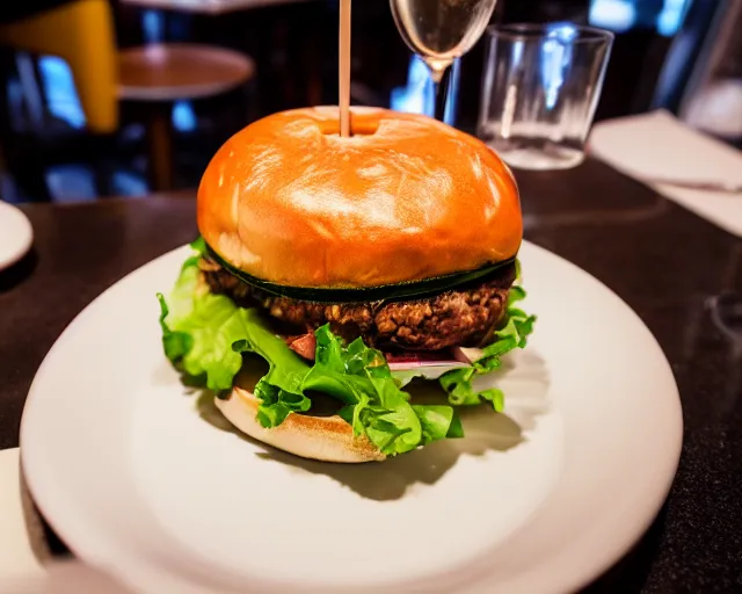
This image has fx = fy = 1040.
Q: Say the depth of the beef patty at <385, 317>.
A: 35.0 cm
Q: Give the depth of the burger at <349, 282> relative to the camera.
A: 34.4 cm
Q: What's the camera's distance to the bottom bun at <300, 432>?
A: 34.6 cm
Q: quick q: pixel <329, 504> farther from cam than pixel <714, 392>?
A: No
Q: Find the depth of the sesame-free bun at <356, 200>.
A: 34.1 cm
